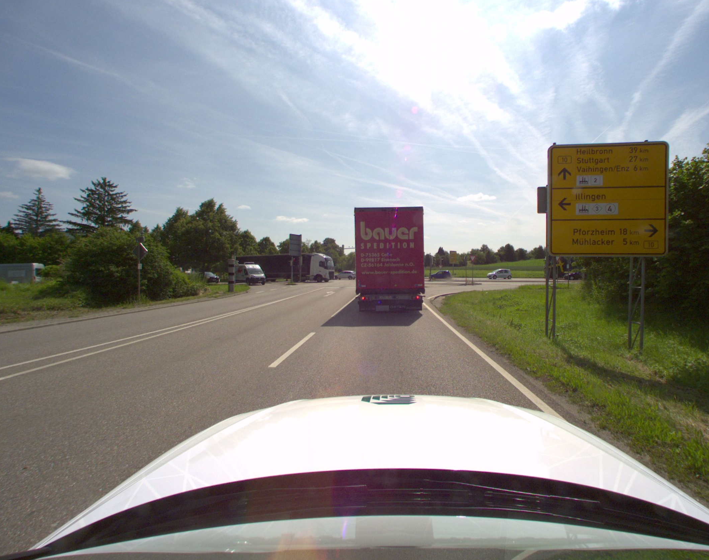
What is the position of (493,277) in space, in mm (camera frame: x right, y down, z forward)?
(22027, -358, 49230)

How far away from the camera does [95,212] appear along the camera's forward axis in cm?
5810

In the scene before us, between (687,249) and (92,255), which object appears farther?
(92,255)

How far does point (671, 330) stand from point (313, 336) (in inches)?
359

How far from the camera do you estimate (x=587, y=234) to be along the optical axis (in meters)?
6.85

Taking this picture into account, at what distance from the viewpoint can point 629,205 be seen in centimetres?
664

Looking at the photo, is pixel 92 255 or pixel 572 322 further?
pixel 92 255

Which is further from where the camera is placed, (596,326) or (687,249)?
(596,326)

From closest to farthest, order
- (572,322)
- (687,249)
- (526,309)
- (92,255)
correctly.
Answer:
(687,249) < (572,322) < (526,309) < (92,255)

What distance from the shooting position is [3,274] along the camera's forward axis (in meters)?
34.0

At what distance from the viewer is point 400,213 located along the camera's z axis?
1182 centimetres

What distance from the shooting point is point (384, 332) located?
823 centimetres

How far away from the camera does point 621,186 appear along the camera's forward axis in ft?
21.9

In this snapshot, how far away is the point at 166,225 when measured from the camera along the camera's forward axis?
4055 centimetres

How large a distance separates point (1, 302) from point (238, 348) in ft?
61.5

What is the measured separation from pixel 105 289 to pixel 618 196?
25.2 metres

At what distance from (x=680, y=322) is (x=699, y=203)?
317cm

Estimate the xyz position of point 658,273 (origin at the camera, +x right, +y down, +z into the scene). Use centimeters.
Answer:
(801, -15, 782)

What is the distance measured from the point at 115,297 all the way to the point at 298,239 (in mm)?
24785

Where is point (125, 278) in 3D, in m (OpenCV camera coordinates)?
(-13.46, -0.12, 20.70)

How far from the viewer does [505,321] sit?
10.4 m

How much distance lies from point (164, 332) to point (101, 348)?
184 centimetres

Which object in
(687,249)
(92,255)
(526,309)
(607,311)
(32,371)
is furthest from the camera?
(92,255)
